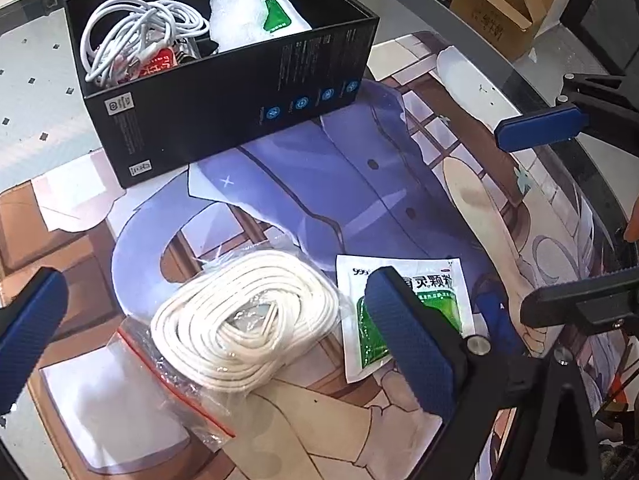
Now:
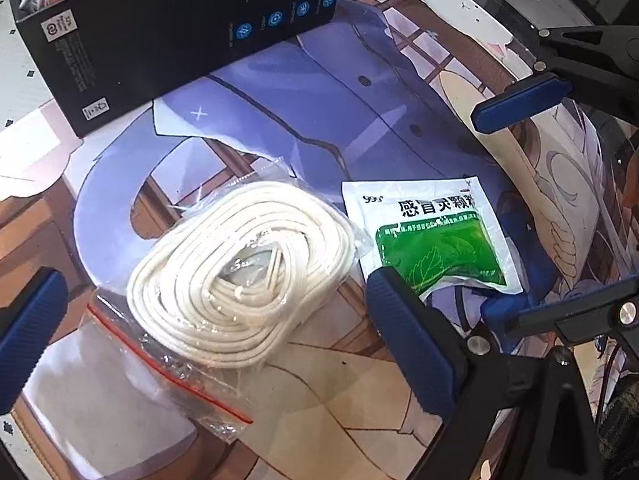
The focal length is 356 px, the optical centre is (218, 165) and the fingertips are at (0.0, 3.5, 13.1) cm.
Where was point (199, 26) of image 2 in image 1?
[235, 109]
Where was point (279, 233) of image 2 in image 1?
[277, 293]
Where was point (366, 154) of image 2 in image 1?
[362, 232]
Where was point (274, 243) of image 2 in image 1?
[273, 301]
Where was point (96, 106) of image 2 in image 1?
[141, 166]
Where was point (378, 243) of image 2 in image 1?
[358, 309]
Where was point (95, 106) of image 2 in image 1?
[140, 165]
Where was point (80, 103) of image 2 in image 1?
[127, 162]
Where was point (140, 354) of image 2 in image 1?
[155, 372]
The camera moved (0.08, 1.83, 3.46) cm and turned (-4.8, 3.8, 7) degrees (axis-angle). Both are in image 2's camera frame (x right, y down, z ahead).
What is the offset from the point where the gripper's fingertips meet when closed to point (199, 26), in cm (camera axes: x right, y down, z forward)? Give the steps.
Match in image 1: (235, 109)
Lens distortion: too large to triangulate
Depth by eye: about 16.2 cm
Right of the camera: about -0.9 cm
Down from the camera: about -6.7 cm
Offset = (right, down, depth) - fingertips = (-0.9, -6.7, 16.2) - (0.0, 3.5, 13.1) = (-0.9, -10.2, 3.1) cm
Would the fingertips close on that exact spot? no
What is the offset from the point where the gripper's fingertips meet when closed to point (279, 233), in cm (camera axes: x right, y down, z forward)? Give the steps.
Match in image 1: (277, 293)
Lens distortion: too large to triangulate
Depth by eye: about 13.4 cm
Right of the camera = (x - centre x) * depth / focal length = (279 - 218) * 13.4 / 356 = 2.3 cm
Down from the camera = (y - centre y) * depth / focal length = (233 - 165) * 13.4 / 356 = 2.6 cm
Offset = (right, down, depth) - fingertips = (2.3, 2.6, 13.4) - (0.0, 3.5, 13.1) = (2.3, -0.9, 0.3) cm
Would the fingertips close on that exact spot? maybe
